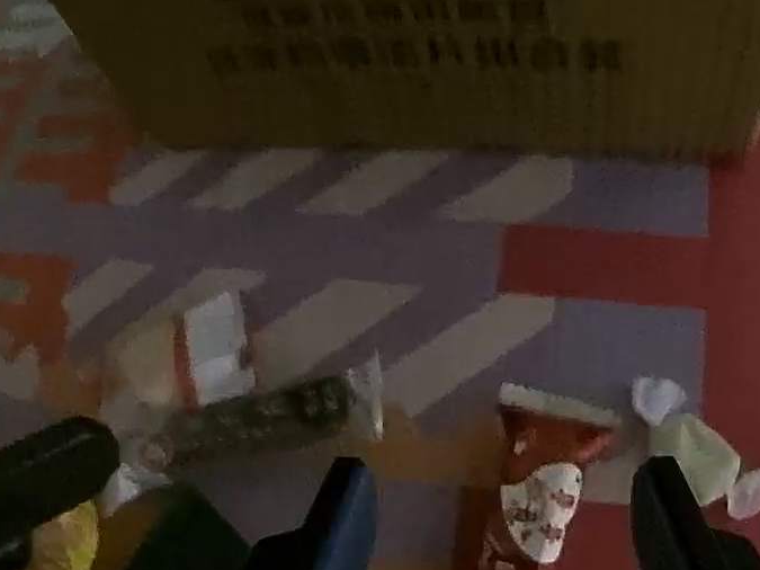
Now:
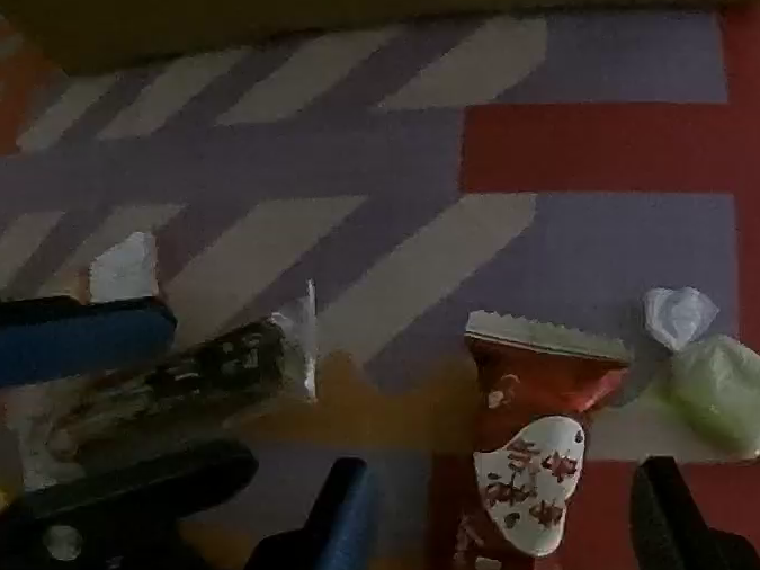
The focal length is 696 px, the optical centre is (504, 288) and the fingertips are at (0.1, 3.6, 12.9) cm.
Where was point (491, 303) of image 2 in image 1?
[518, 378]
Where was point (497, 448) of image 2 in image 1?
[518, 482]
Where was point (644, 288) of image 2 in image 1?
[632, 376]
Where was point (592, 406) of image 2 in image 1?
[588, 458]
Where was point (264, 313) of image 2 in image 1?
[339, 370]
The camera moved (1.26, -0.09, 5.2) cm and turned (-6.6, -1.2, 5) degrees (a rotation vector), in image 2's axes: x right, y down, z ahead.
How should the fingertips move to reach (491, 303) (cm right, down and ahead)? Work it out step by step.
Same point in image 1: (518, 378)
Lens distortion: small
With the camera's turn undone = (518, 378) rotated by (6.6, 1.2, -5) degrees = (537, 295)
Disparity in x = 537 - 491 = 46 px
Pixels from centre = 537 - 504 = 33 px
Depth = (focal length × move right - pixels from centre × move ahead) / disparity = (696 × 1.26 - 33 × 5.2) / 46 = (876.96 - 171.6) / 46 = 705.36 / 46 = 15.3 cm
Right of the camera = (x - centre x) × depth / focal length = (491 - 504) × 15.3 / 696 = -0.3 cm
Down from the camera = (y - centre y) × depth / focal length = (303 - 288) × 15.3 / 696 = 0.3 cm
From the fingertips = (right, down, depth) - fingertips = (-0.3, 0.3, 15.3) - (0.1, 3.6, 12.9) = (-0.4, -3.3, 2.4) cm
Between the fingers? no
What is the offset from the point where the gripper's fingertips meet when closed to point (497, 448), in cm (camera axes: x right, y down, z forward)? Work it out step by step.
Same point in image 1: (518, 482)
Lens distortion: too large to triangulate
Depth ≈ 13.2 cm
Right of the camera = (x - centre x) × depth / focal length = (497 - 504) × 13.2 / 696 = -0.1 cm
Down from the camera = (y - centre y) × depth / focal length = (448 - 288) × 13.2 / 696 = 3.0 cm
From the fingertips = (right, down, depth) - fingertips = (-0.1, 3.0, 13.2) - (0.1, 3.6, 12.9) = (-0.2, -0.6, 0.3) cm
Between the fingers? yes
